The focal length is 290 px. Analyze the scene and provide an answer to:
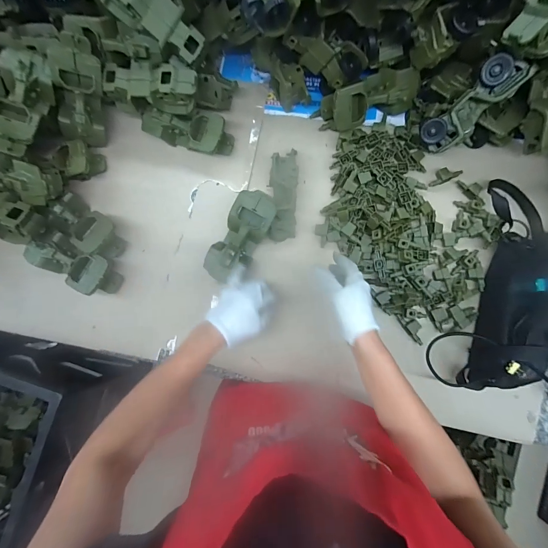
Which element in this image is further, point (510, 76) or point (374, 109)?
point (374, 109)

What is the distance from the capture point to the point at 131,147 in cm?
62.7

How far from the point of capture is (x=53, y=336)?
0.585 m

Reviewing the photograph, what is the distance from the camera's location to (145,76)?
21.16 inches

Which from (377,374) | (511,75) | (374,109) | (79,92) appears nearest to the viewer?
(377,374)

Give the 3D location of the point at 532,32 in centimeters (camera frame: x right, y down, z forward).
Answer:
(35.9, -33.5, 40.2)

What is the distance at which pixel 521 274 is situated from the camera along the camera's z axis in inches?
19.33

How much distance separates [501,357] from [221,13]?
0.792 metres

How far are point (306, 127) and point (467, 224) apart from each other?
38.1 centimetres

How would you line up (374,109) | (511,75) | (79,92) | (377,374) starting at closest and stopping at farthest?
(377,374)
(511,75)
(79,92)
(374,109)

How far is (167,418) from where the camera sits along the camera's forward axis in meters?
0.371

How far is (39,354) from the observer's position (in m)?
0.635

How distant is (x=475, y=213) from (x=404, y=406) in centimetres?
41.6

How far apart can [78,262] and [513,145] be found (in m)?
0.879

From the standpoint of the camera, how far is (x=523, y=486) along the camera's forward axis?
3.513ft

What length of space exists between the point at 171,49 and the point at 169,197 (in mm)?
267

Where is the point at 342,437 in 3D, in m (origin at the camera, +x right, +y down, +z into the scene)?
(0.063, 0.151, 0.268)

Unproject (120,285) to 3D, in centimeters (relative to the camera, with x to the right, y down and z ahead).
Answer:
(-31.8, 2.3, 59.8)

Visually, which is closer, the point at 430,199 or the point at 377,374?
the point at 377,374

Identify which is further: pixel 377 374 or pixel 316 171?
pixel 316 171

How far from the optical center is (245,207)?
537 mm

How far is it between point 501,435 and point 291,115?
2.457 ft

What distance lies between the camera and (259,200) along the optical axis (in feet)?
1.771
